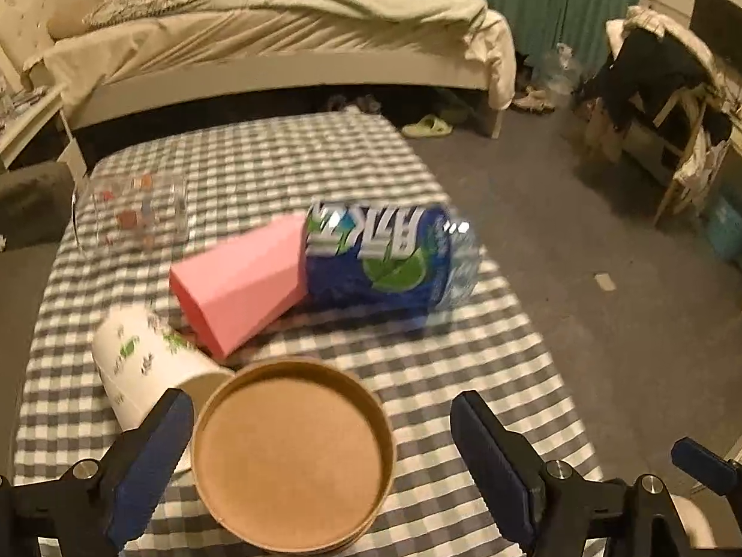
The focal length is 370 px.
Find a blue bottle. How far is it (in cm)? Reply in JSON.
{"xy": [412, 258], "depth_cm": 21.5}
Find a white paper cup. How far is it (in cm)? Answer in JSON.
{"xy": [140, 356], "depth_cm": 16.7}
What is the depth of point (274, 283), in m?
0.220
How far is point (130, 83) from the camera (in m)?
1.046
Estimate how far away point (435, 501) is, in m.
0.178
